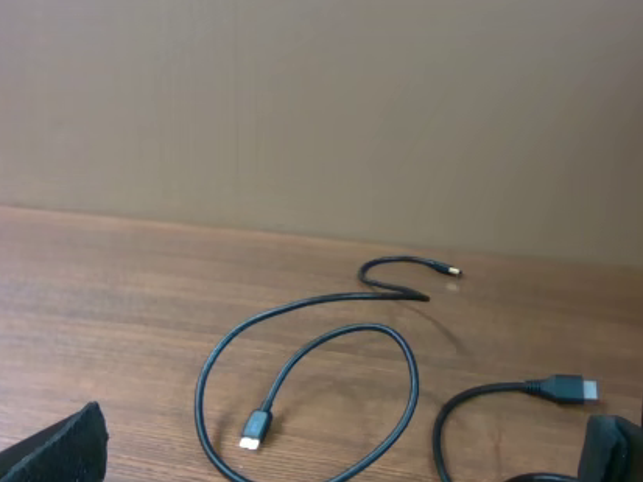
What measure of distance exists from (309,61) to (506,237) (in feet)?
1.03

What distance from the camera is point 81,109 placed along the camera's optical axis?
0.64 meters

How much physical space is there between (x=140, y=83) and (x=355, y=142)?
264 millimetres

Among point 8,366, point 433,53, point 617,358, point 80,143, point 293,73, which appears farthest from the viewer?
point 80,143

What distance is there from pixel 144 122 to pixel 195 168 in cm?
8.1

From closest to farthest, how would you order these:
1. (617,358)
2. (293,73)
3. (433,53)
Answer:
(617,358)
(433,53)
(293,73)

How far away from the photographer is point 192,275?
54.0cm

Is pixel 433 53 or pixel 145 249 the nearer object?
pixel 433 53

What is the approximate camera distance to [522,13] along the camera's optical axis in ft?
1.68

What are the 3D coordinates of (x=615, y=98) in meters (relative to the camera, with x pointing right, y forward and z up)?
(0.318, 0.527, 0.154)

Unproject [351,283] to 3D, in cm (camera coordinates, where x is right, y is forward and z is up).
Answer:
(3.2, 53.6, -4.6)

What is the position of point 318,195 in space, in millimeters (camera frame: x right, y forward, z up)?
(-3, 630, 57)

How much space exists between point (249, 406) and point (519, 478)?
0.612 ft

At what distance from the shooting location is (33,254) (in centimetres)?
57.5

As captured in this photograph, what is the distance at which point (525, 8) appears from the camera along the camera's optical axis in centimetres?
50.8

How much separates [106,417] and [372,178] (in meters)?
0.39

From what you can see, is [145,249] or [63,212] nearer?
[145,249]

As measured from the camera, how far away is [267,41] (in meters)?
0.57

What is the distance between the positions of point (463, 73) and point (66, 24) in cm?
45.5

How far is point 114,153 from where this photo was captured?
65.6 cm

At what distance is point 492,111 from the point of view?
1.821 feet

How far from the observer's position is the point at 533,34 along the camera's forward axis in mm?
517
